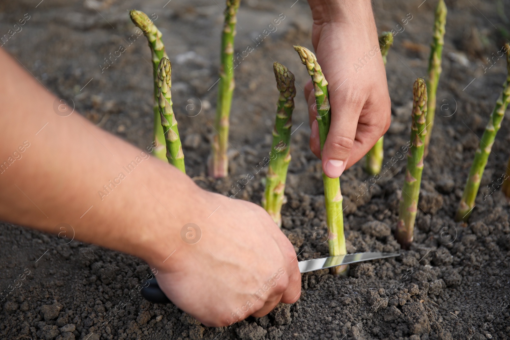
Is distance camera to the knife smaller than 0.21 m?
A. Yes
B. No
B. No
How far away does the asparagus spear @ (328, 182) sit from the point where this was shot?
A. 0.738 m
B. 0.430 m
B. 0.430 m
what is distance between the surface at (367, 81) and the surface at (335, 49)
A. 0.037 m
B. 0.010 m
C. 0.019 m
A. 0.037 m
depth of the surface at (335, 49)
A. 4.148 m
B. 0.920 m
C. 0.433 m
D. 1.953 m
C. 0.433 m
